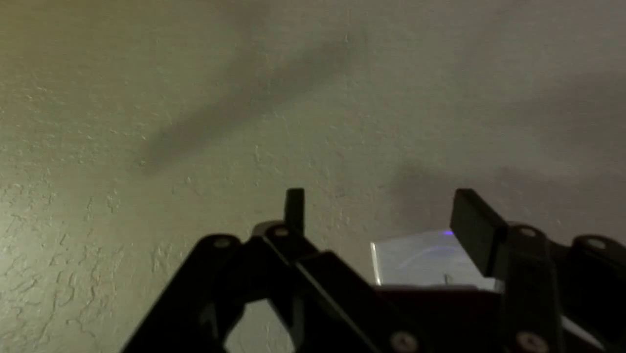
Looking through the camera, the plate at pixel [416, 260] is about 222 millimeters away.
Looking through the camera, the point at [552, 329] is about 71 millimeters away.
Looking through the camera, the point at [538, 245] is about 113 millimeters away.
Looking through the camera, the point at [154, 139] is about 370 millimeters away.
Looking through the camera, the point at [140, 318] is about 260 millimeters away.
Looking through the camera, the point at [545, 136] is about 242 millimeters away.
